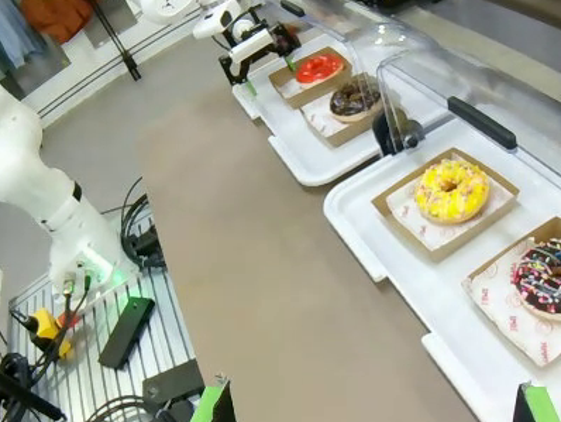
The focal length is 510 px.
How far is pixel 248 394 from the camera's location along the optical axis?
0.563 meters

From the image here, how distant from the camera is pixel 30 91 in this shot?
389.4 cm

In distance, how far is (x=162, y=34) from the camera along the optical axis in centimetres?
408.8

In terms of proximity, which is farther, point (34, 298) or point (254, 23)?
point (34, 298)

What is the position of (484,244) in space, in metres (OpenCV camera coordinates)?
(0.237, 0.038, 0.562)

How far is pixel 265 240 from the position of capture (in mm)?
733

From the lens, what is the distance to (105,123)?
3560mm

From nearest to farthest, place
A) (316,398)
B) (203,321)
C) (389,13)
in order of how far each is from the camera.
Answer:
(316,398) < (203,321) < (389,13)

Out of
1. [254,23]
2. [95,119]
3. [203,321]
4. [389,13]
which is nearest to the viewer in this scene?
[203,321]

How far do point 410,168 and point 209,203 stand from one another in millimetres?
344

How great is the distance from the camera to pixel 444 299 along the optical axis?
1.750 feet

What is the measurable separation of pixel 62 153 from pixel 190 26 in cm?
153.3

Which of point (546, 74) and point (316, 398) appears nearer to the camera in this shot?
point (316, 398)

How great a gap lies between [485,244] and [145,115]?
3.086 m

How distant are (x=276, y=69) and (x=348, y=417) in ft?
2.557

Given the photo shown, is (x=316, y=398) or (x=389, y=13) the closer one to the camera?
(x=316, y=398)

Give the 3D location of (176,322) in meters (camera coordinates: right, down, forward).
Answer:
(-0.192, 0.199, 0.903)

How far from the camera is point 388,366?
516mm

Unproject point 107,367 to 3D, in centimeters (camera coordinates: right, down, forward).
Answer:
(-32.6, 28.1, 87.9)

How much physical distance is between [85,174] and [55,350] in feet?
7.810

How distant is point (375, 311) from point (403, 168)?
22.0cm

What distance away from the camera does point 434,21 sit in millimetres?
2818

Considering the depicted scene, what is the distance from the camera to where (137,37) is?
4022 mm
